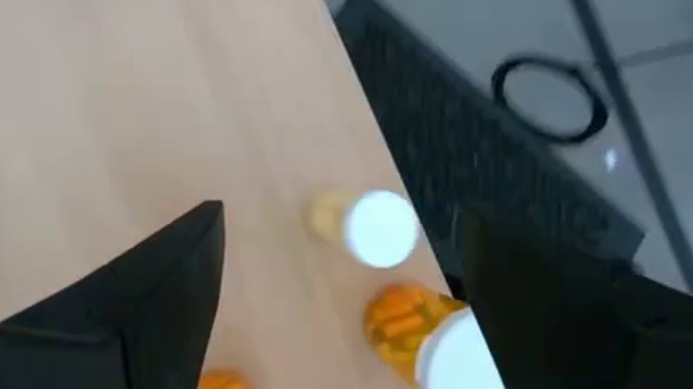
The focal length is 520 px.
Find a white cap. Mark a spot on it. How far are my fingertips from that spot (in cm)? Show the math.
Where the fingertips would meet: pixel (338, 218), depth ≈ 10.9 cm
White cap: pixel (379, 224), depth ≈ 17.6 cm
Forward = object depth - fingertip depth = 17.6 - 10.9 = 6.7 cm
Right of the fingertips ≈ 2.0 cm
Down from the fingertips ≈ 1.3 cm
Straight-line distance = sqrt(forward^2 + right^2 + down^2) = sqrt(6.7^2 + 2.0^2 + 1.3^2) = 7.1 cm
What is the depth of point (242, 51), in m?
0.23
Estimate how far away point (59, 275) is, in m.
0.21
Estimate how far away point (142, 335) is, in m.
0.06
